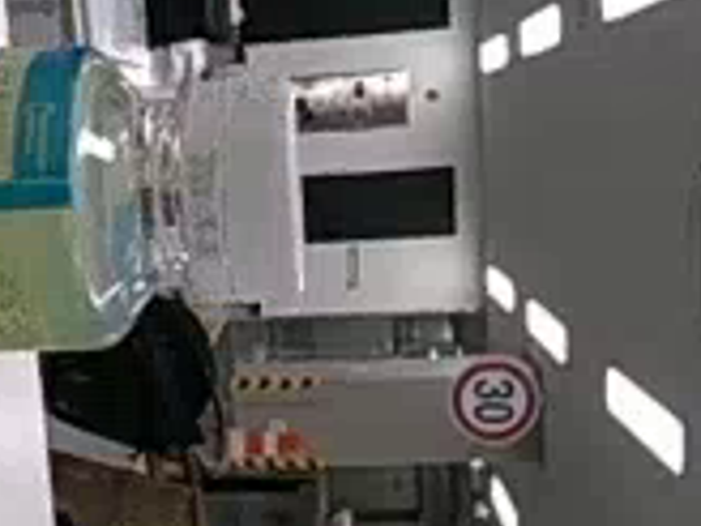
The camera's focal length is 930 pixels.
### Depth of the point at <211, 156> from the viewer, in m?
0.150

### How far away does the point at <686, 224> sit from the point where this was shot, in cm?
428.1

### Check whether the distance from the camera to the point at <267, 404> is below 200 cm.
no

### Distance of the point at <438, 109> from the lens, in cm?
730.7

